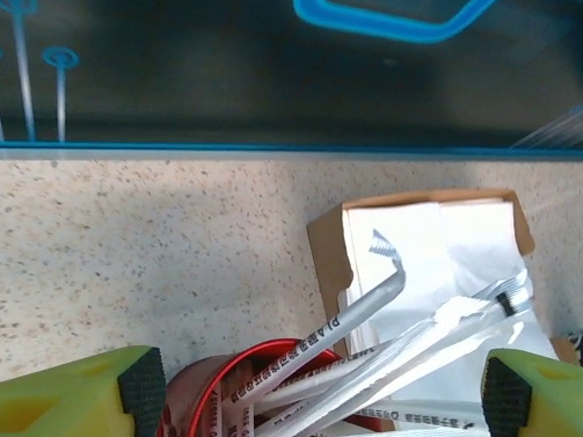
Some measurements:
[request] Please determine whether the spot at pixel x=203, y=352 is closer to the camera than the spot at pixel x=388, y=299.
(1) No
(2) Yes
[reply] 1
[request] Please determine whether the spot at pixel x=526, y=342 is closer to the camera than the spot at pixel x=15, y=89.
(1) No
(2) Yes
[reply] 1
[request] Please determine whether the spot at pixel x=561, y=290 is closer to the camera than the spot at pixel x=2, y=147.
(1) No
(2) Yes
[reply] 1
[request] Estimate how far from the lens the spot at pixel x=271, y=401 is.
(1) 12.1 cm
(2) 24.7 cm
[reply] 2
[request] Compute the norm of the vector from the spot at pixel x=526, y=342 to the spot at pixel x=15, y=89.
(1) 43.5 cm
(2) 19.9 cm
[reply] 1
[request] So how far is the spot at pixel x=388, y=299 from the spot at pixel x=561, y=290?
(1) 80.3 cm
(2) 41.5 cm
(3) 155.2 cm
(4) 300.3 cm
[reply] 2
